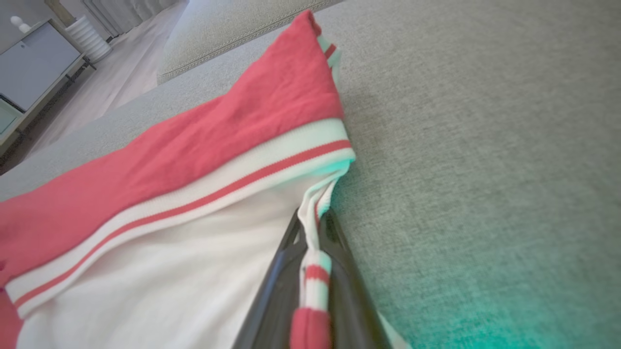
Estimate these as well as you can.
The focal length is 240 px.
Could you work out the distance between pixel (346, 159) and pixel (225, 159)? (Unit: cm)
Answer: ~5.0cm.
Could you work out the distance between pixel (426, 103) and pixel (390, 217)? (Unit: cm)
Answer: ~6.1cm.
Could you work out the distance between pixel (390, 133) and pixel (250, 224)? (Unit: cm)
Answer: ~7.3cm.
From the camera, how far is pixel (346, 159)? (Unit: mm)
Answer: ~91mm.
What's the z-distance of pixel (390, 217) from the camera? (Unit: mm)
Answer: ~88mm.
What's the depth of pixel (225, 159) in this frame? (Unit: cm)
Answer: ~10.0cm.
